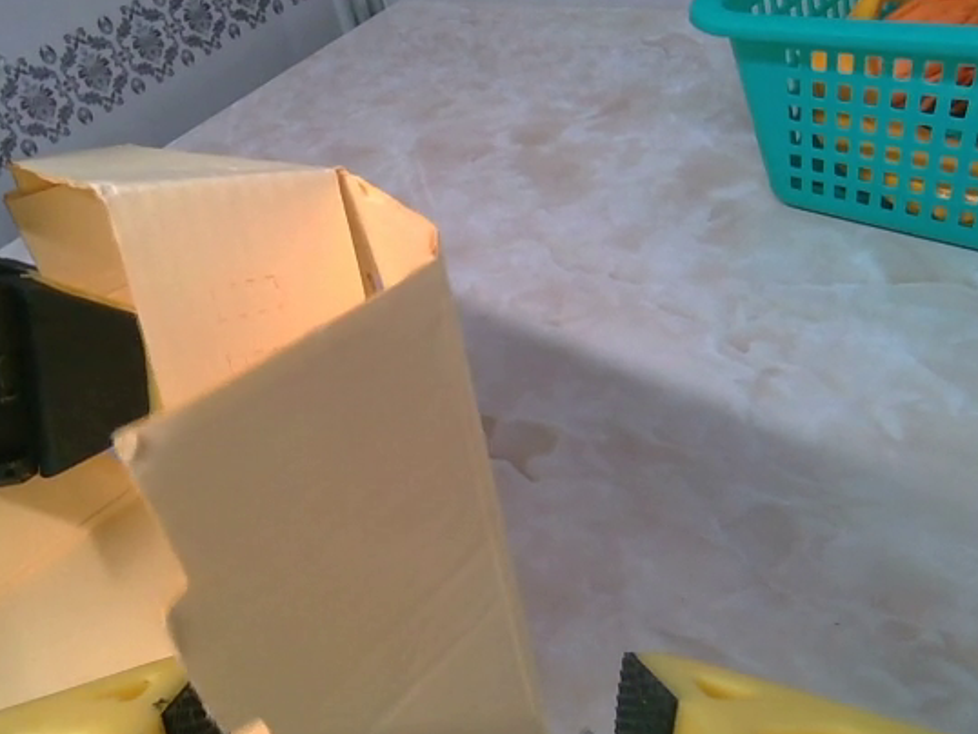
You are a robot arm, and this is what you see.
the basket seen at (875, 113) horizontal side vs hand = Right.
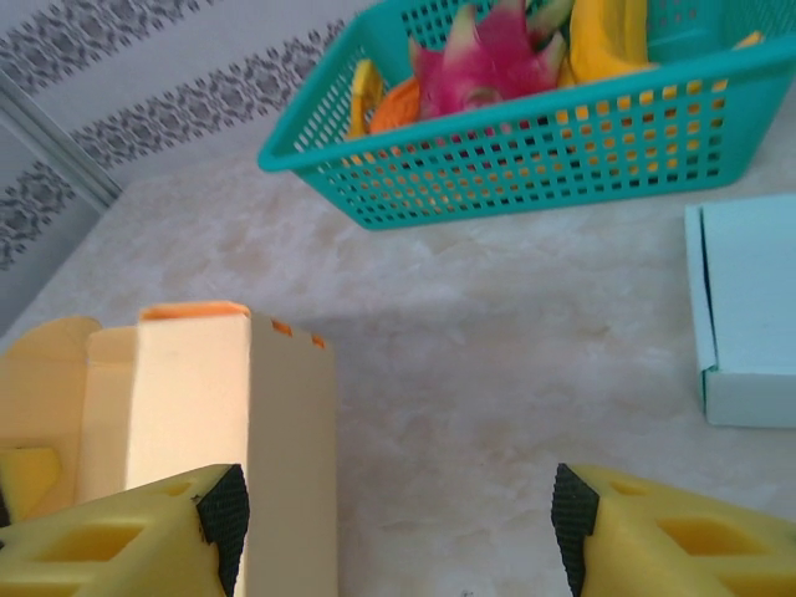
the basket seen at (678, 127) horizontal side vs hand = Right.
